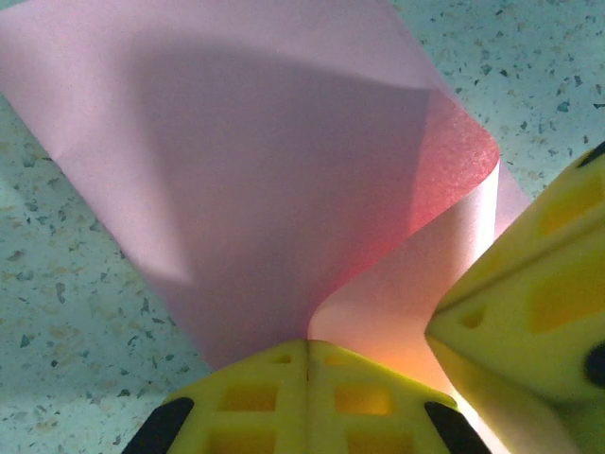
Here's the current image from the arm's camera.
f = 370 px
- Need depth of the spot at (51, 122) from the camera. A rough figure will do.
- 9 cm.
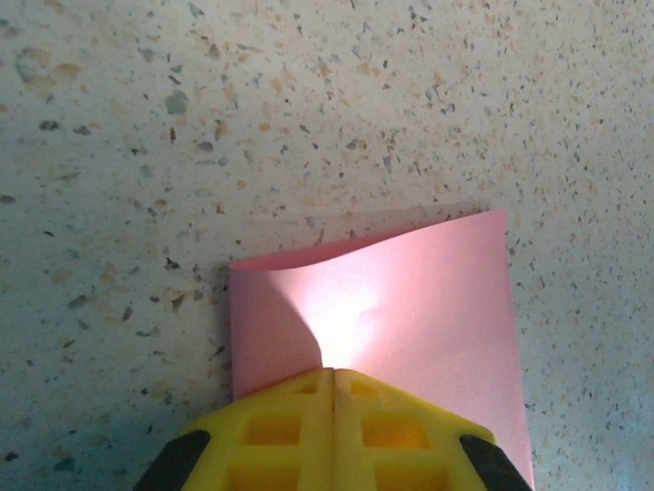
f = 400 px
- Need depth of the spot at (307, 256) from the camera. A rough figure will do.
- 9 cm.
